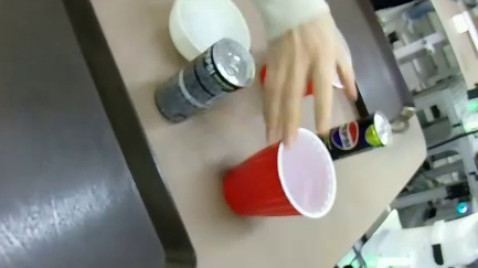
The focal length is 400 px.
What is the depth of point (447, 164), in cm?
234.0
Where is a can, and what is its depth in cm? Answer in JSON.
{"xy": [223, 70], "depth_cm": 36.2}
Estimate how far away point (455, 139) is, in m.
2.10
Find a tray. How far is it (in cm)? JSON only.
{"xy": [12, 212], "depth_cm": 31.9}
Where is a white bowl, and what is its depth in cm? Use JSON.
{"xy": [203, 19], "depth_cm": 45.9}
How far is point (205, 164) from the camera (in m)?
0.47
